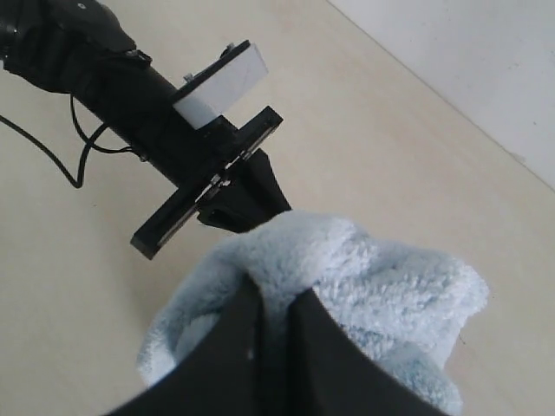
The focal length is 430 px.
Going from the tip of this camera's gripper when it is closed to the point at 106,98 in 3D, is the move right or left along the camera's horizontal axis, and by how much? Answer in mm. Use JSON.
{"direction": "left", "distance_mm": 121}

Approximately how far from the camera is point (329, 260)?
0.12 m

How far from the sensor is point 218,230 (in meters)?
0.55

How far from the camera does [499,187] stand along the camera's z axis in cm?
57.3

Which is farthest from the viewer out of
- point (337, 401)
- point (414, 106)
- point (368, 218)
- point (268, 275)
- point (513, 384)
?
point (414, 106)

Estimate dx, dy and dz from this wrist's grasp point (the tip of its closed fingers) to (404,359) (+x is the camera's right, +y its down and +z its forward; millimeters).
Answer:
(37, 16, 1)

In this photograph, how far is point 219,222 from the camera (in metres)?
0.32

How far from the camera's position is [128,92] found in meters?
0.30

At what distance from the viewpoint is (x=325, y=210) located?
0.56m

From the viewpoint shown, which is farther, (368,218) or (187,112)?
(368,218)

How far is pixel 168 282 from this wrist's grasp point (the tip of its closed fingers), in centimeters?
41.8

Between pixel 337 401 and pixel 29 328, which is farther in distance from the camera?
pixel 29 328

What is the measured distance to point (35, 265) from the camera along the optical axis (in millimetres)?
525

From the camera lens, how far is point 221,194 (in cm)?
30.4

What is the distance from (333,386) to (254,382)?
1.3cm

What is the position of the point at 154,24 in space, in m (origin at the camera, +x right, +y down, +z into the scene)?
(-0.210, -0.287, 0.747)

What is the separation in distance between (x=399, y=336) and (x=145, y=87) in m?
0.25

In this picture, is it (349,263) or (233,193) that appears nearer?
(349,263)

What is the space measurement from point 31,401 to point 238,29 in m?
0.61

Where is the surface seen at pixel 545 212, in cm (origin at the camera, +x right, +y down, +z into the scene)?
(34.5, 2.9, 55.3)

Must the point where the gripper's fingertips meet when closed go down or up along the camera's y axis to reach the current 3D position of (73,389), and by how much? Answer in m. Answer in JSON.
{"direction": "down", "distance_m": 0.179}

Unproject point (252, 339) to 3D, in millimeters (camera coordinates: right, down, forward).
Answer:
(-4, 28, 82)

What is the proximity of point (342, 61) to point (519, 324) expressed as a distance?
45.0 cm

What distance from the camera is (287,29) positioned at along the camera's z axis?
0.74 meters

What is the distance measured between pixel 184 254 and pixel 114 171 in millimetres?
164

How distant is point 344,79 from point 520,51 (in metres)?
0.25

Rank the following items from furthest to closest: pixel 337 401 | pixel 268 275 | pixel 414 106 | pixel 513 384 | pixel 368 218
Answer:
1. pixel 414 106
2. pixel 368 218
3. pixel 513 384
4. pixel 268 275
5. pixel 337 401
